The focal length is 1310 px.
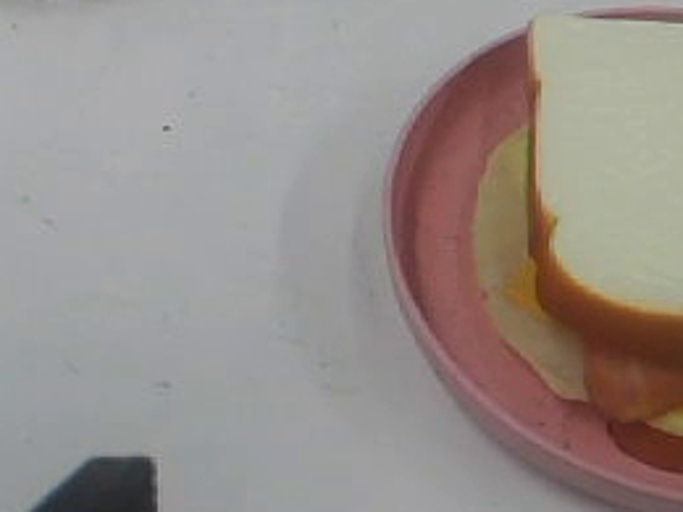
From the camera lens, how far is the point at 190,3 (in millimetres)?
539

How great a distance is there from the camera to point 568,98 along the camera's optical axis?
0.420 meters

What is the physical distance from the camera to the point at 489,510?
395 mm

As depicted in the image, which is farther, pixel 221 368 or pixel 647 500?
pixel 221 368

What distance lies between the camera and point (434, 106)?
0.449 metres

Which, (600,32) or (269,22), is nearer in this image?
(600,32)

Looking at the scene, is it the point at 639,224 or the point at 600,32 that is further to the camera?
the point at 600,32

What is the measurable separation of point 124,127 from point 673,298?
223 millimetres

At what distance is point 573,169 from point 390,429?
9.9 centimetres

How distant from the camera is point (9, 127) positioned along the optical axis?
1.630 feet

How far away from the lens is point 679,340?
1.233ft

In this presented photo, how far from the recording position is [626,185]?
39.7 cm

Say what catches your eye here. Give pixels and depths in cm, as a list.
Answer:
- round pink plate [450, 190]: 44.6 cm

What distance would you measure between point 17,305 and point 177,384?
0.064 meters

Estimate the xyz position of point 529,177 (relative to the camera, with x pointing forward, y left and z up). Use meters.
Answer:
(0.408, -0.059, 0.025)

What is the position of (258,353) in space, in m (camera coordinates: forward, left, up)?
(0.431, 0.027, -0.031)

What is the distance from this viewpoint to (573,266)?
38.2cm
